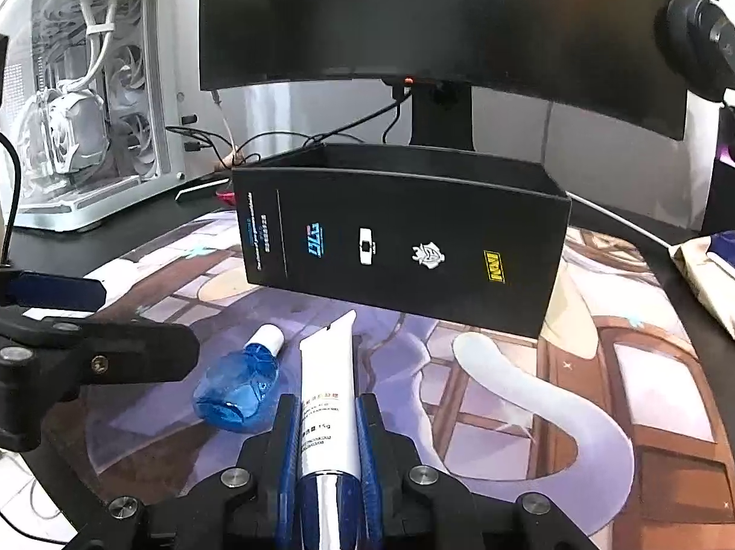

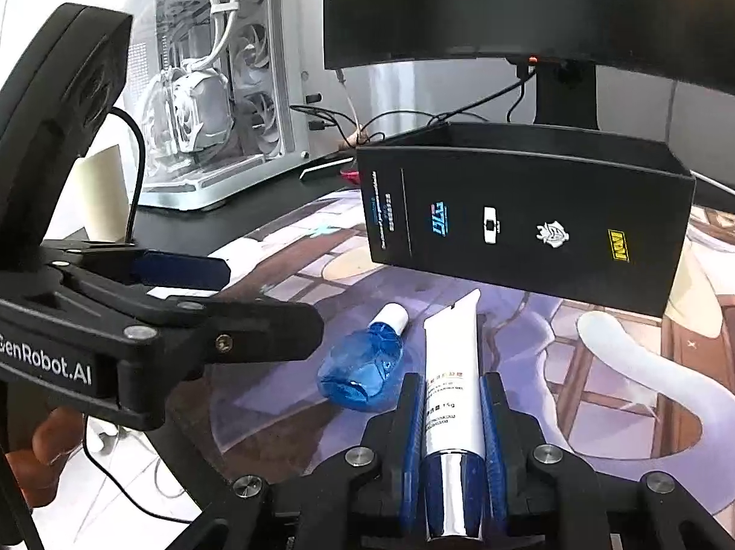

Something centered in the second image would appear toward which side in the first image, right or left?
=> Left
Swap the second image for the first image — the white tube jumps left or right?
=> Left
